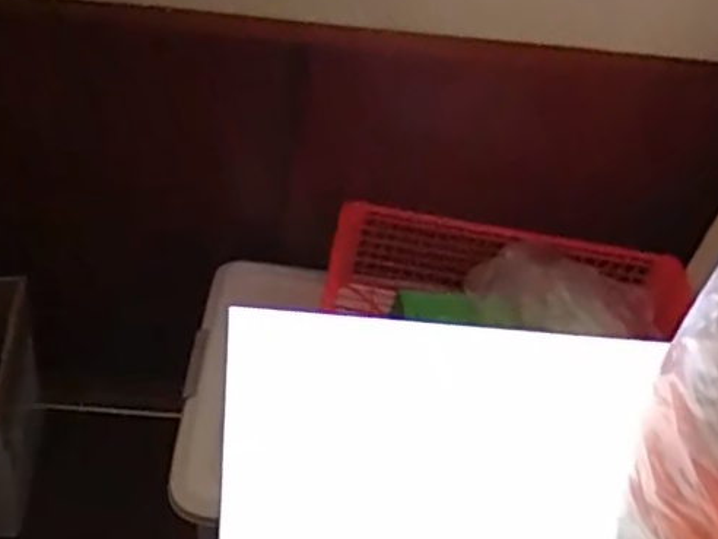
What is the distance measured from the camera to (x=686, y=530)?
0.46m

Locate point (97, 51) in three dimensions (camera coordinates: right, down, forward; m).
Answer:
(-0.309, -0.258, 0.940)

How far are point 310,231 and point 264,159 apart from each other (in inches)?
6.62

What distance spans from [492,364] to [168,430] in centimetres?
87.2

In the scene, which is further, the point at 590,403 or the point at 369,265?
the point at 369,265

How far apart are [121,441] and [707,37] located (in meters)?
1.15

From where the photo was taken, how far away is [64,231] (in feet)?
3.78

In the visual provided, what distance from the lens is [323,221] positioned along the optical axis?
1.32 metres

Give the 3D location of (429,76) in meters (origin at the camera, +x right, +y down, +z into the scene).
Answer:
(0.089, -0.250, 1.090)

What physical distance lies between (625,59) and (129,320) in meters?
0.84

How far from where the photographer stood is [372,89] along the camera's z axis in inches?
43.07

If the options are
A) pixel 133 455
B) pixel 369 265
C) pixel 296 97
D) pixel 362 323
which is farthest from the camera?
pixel 133 455

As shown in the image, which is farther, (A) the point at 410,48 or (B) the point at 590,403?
(A) the point at 410,48

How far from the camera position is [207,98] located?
106.0 cm

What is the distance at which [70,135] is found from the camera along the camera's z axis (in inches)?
41.31

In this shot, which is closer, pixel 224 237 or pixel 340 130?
pixel 340 130

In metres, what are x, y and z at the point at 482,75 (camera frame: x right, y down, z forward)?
(0.158, -0.253, 1.106)

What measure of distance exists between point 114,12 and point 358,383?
1.737 ft

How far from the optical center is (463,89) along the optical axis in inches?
44.21

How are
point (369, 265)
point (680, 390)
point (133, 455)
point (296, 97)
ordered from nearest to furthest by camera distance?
point (680, 390)
point (296, 97)
point (369, 265)
point (133, 455)

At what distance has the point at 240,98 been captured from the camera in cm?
107.3

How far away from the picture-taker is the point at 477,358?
679 millimetres

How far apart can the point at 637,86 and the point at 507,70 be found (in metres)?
0.20
